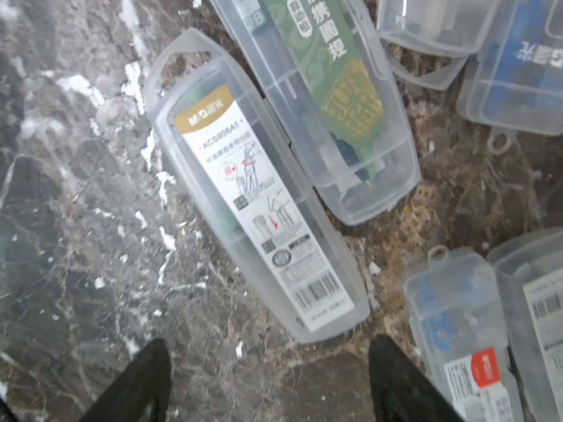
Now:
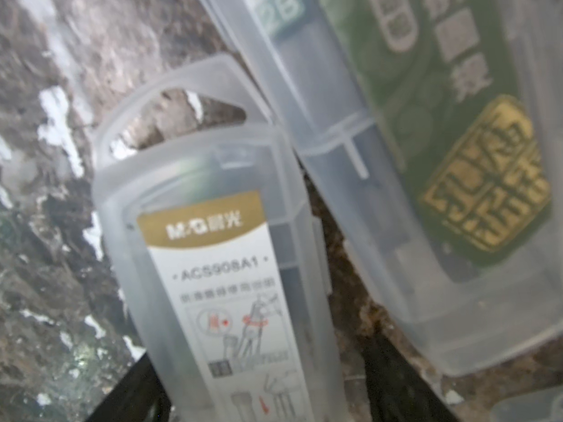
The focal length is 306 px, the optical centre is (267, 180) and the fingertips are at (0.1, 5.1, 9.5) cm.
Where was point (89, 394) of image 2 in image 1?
[132, 276]
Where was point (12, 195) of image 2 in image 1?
[101, 127]
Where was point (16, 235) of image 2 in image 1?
[99, 153]
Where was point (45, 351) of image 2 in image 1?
[106, 241]
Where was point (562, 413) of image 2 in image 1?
[435, 264]
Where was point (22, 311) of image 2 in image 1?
[95, 210]
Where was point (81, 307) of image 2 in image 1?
[134, 205]
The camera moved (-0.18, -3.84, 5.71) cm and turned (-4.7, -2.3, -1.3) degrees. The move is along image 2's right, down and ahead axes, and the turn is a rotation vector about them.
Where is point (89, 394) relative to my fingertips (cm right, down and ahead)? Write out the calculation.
Same point in image 1: (132, 276)
Lens distortion: small
Corrected for the turn = (132, 276) rotated by (4.7, 2.3, 1.3) degrees = (147, 245)
Disparity in y = 245 − 394 = -149 px
Pixels from centre = 245 − 180 = 65 px
Depth = (focal length × move down − pixels from centre × move ahead) / disparity = (306 × (-3.84) − 65 × 5.71) / (-149) = (-1175.04 − 371.15) / (-149) = -1546.19 / (-149) = 10.4 cm
Right of the camera ≈ -6.1 cm
Down from the camera ≈ 6.8 cm
Offset = (right, down, depth) − fingertips = (-6.1, 6.8, 10.4) − (0.1, 5.1, 9.5) = (-6.2, 1.7, 0.9) cm
Is that point where the fingertips would close? no
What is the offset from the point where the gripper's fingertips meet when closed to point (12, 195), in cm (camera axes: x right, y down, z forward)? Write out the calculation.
Same point in image 1: (101, 127)
Lens distortion: small
Corrected for the turn = (101, 127) rotated by (4.7, 2.3, 1.3) degrees = (115, 98)
Disparity in x = 115 − 12 = 103 px
Pixels from centre = 115 − 267 = -152 px
Depth = (focal length × move right − pixels from centre × move ahead) / disparity = (306 × (-0.18) − (-152) × 5.71) / 103 = (-55.08 − (-867.92)) / 103 = 812.84 / 103 = 7.9 cm
Right of the camera = (x − centre x) × depth / focal length = (12 − 267) × 7.9 / 306 = -6.6 cm
Down from the camera = (y − centre y) × depth / focal length = (195 − 180) × 7.9 / 306 = 0.4 cm
Offset = (right, down, depth) − fingertips = (-6.6, 0.4, 7.9) − (0.1, 5.1, 9.5) = (-6.7, -4.7, -1.6) cm
Is that point where the fingertips would close? no
